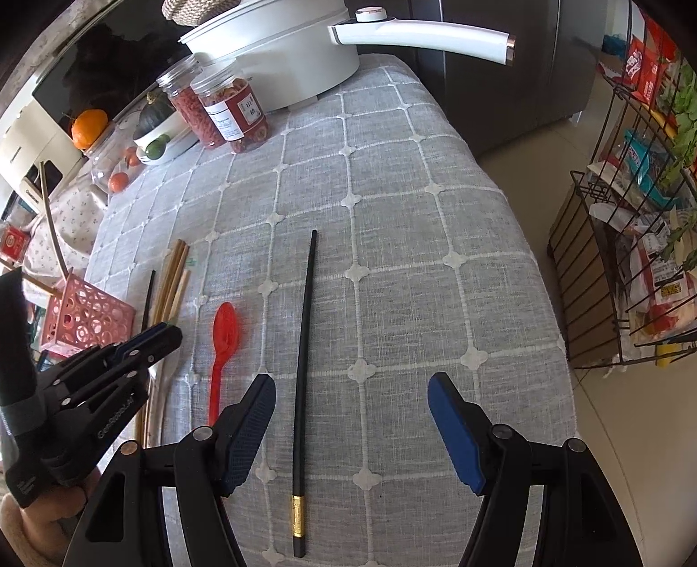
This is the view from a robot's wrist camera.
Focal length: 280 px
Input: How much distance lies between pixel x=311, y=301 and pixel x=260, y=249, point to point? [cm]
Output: Straight line: 7.3 cm.
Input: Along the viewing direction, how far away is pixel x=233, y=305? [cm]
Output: About 21.3 cm.
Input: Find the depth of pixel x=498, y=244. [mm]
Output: Pixel x=498, y=244 sits about 181 mm away.
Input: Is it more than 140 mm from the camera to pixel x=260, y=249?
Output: Yes.
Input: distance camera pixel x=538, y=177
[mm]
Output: Estimated at 544 mm.
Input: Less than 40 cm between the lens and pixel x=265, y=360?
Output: Yes.
